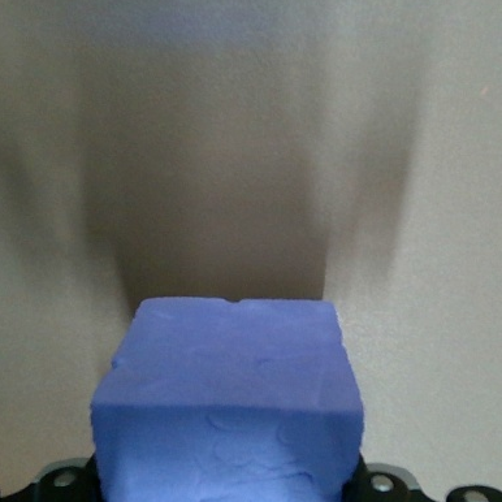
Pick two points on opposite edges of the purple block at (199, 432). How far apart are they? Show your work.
True size ≈ 5.9 cm
Edges: (94, 432), (362, 432)
Size in the image = 362 - 94 = 268 px
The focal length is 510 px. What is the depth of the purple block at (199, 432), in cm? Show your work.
Depth = focal length * true size / size in the image = 510 * 5.9 / 268 = 11.2 cm
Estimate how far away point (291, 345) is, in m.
0.136
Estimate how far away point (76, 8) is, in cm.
14.0
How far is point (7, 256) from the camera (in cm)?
17.1
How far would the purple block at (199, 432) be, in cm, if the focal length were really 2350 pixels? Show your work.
Depth = focal length * true size / size in the image = 2350 * 5.9 / 268 = 51.7 cm
